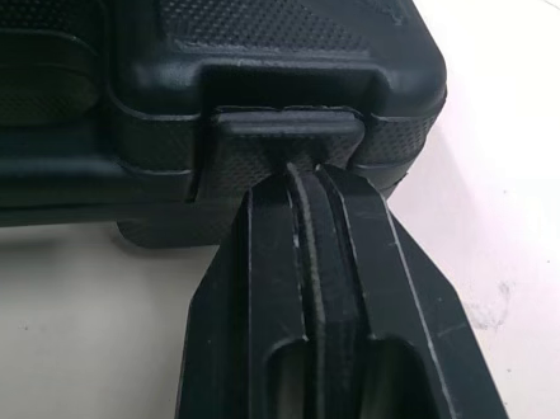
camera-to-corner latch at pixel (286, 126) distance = 8.5 cm
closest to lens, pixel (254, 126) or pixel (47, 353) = pixel (254, 126)
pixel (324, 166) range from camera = 8.9 cm
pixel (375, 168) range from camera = 10.2 cm
